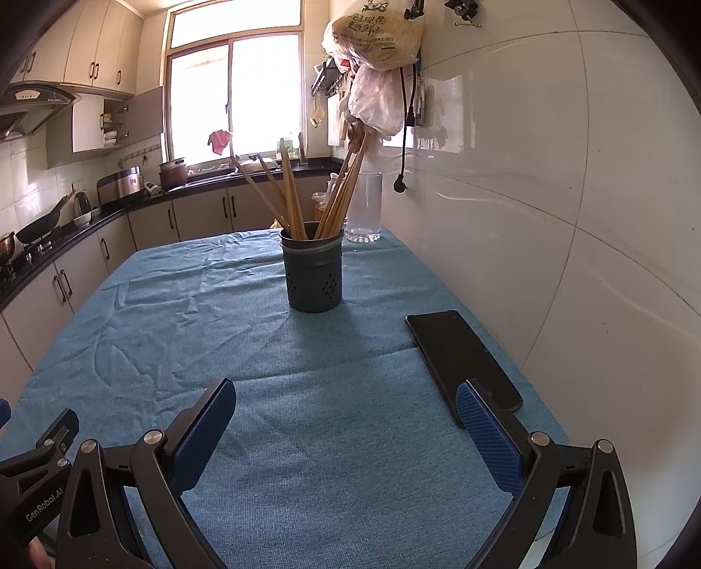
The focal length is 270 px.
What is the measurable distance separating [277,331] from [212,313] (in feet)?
0.356

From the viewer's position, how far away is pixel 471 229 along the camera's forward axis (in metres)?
0.485

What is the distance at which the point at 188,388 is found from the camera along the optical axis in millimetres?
230

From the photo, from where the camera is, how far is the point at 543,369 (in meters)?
0.330

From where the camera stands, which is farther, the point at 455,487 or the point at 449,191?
the point at 449,191

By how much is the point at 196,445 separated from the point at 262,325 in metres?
0.259

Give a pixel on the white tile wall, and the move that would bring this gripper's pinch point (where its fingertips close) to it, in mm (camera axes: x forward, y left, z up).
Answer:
(547, 218), offset (163, -289, 157)

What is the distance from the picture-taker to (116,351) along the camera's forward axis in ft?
0.857

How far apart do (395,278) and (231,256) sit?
331 mm

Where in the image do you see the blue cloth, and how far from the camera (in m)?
(306,437), 0.196 m

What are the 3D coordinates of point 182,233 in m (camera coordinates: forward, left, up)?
(1.398, 0.998, 0.422)

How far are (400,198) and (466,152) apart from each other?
0.368 metres

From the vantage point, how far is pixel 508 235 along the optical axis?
1.258 feet

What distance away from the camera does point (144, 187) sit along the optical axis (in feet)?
4.846

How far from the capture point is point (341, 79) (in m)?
1.150

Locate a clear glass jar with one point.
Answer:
[366,205]

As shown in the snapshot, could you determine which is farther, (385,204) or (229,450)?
(385,204)

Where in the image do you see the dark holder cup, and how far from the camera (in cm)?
(316,273), 31.6 cm

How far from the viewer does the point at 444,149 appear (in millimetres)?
509

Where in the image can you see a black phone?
[455, 355]

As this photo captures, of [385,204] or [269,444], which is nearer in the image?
[269,444]

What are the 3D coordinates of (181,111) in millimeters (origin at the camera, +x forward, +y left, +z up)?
(1420, 1299, 1510)
